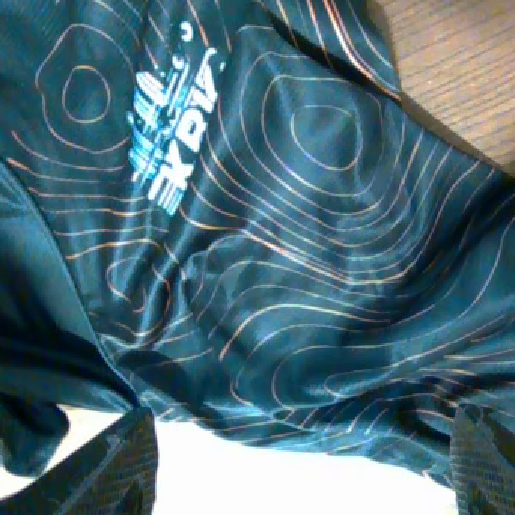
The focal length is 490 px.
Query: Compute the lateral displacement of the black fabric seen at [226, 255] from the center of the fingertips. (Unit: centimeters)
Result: 3.8 centimeters to the left
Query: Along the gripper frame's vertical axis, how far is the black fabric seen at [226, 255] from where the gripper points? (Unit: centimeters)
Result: 2.5 centimeters down
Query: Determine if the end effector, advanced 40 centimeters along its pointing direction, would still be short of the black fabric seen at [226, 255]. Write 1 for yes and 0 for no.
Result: 0
